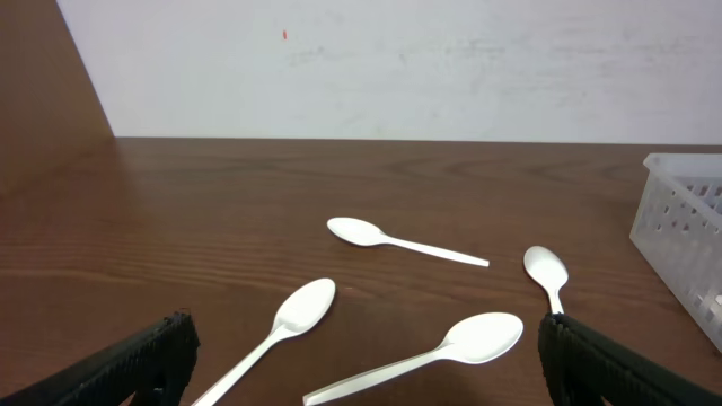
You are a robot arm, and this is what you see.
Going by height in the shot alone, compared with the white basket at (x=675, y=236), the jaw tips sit lower.
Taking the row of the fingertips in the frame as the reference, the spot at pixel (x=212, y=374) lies below it.
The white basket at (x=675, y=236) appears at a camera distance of 30.3 cm.
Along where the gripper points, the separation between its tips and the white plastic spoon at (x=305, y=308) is 16.4 cm.
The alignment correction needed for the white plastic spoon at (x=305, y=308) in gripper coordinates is 4.8 cm to the left and 14.0 cm down.
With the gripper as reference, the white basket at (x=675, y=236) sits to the right.
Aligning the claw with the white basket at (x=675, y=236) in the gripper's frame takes 26.1 cm to the right and 8.6 cm down.
